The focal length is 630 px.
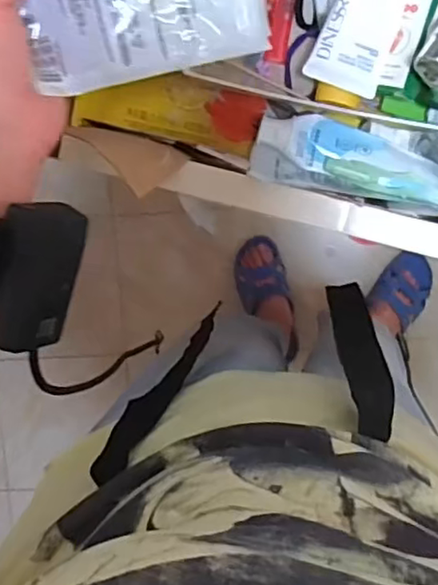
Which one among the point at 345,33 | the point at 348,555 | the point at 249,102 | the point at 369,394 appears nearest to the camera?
the point at 348,555

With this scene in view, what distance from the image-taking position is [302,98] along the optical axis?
1.751ft

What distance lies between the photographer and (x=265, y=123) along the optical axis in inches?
19.73

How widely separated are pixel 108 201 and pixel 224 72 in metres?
0.872

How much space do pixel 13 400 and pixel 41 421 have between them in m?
0.091

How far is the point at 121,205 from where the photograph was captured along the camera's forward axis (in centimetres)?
138.5

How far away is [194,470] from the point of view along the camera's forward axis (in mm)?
303

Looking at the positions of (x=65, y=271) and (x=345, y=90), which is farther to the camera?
(x=345, y=90)

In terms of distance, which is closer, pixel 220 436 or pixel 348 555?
pixel 348 555

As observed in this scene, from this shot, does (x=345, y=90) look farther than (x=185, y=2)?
Yes

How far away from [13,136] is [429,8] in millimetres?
328

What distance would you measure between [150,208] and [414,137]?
965 mm

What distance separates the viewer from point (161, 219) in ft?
4.668

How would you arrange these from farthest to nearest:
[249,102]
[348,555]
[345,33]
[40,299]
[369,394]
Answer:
[249,102] → [345,33] → [369,394] → [40,299] → [348,555]

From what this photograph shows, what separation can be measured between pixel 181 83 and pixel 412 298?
0.852 m

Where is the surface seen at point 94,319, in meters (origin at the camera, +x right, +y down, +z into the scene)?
(-0.275, 0.056, 1.428)

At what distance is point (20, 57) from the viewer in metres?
0.305

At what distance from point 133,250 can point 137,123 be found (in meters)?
0.890

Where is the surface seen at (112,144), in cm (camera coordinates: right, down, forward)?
(-7.2, -10.1, 42.4)

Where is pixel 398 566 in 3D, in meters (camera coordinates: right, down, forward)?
(0.064, 0.097, 0.231)

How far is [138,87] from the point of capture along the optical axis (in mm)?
557

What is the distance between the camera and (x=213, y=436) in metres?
0.327

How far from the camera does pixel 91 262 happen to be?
55.73 inches
